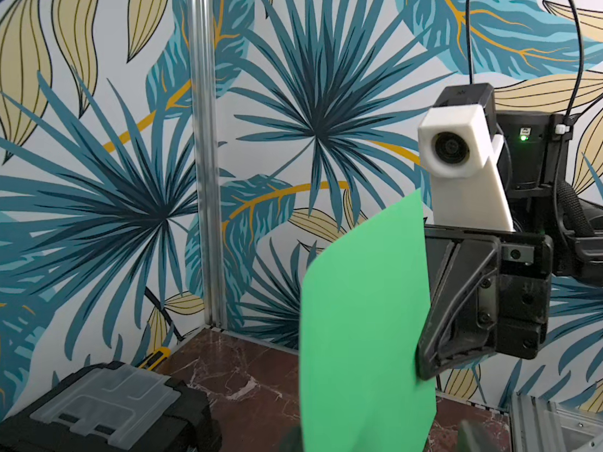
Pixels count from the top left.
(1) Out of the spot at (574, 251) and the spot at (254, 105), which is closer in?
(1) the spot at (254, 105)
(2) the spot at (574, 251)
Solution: 2
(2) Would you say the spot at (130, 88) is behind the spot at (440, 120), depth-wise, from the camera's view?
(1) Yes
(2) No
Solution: 1
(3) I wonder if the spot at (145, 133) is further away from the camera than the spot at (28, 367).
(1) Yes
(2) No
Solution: 1
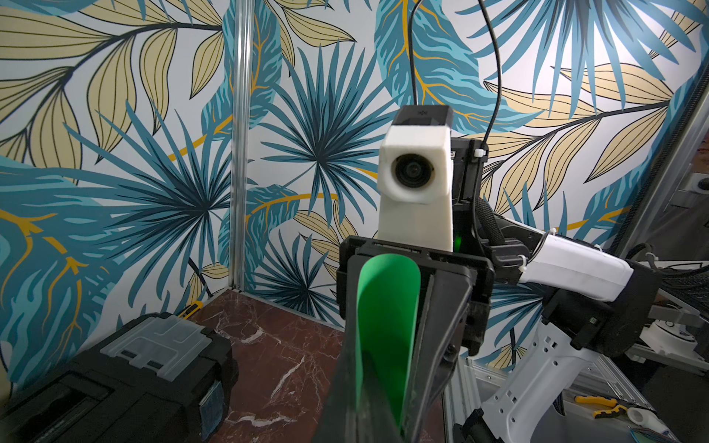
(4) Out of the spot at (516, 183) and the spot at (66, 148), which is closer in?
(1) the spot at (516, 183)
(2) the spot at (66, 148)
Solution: 2
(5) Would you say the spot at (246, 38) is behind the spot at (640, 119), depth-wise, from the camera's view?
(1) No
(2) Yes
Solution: 2
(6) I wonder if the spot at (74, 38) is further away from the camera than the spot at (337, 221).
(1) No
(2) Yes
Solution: 1
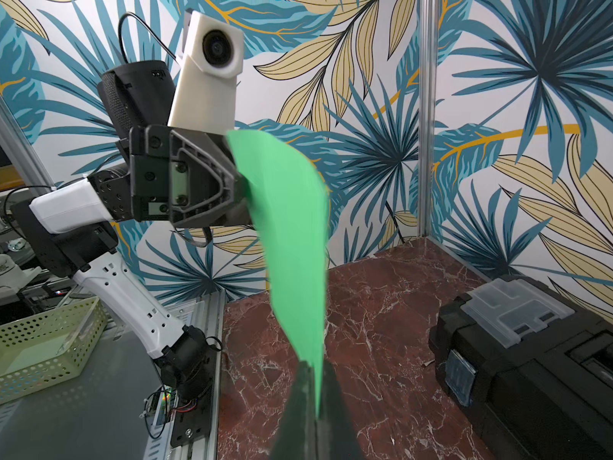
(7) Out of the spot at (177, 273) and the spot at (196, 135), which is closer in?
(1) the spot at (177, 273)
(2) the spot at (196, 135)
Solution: 2
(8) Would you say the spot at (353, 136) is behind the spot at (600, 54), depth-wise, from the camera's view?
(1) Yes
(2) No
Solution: 1
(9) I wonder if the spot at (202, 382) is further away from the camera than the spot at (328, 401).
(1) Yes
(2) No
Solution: 1
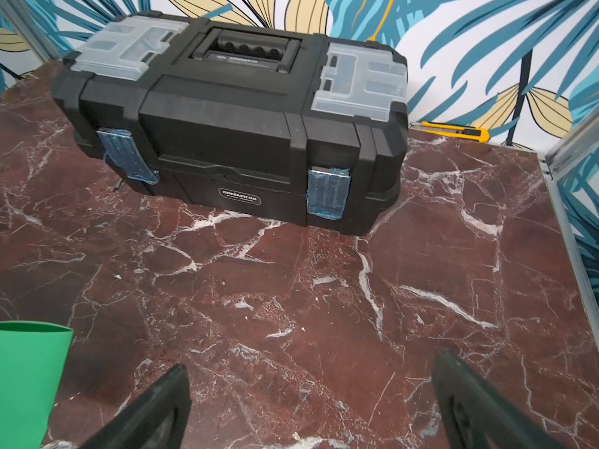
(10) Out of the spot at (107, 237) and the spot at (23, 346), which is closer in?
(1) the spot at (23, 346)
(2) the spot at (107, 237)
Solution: 1
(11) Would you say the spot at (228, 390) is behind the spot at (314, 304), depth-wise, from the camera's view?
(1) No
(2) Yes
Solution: 1
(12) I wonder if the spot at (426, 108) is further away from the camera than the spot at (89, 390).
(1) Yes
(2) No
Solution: 1
